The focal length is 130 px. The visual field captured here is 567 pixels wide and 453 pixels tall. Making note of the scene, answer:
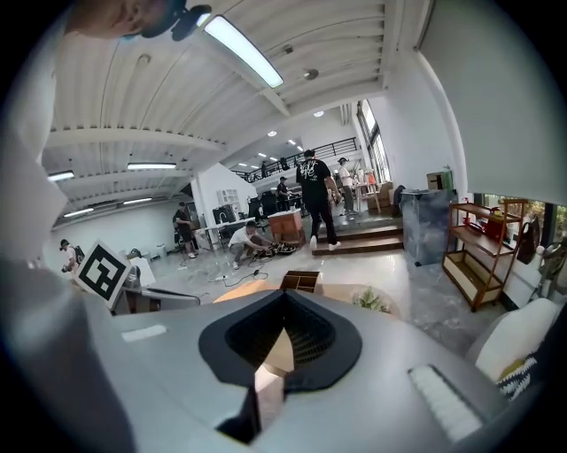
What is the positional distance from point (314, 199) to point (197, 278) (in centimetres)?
248.3

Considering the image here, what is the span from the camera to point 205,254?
3.627 meters

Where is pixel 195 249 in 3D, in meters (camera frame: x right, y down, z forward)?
(-3.039, 0.870, 3.946)

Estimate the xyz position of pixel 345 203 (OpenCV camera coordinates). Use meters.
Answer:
(1.569, -0.505, 3.248)

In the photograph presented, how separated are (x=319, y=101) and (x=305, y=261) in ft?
9.136

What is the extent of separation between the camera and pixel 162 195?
408.2 centimetres

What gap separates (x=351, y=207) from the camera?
3.191 metres

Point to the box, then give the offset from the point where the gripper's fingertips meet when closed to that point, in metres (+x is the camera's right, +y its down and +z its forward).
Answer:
(301, 281), offset (0.090, 0.246, 0.536)

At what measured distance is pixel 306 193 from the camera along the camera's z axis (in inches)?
73.27

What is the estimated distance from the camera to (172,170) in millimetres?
3108

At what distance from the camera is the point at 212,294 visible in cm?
155.8

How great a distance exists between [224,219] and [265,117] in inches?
119.45

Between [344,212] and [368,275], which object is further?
[344,212]

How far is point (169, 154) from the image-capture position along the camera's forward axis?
2.373m

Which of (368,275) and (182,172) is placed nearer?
(368,275)

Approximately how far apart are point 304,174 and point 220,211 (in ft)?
10.454

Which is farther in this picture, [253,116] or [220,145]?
[220,145]

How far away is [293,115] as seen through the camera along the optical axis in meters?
2.094
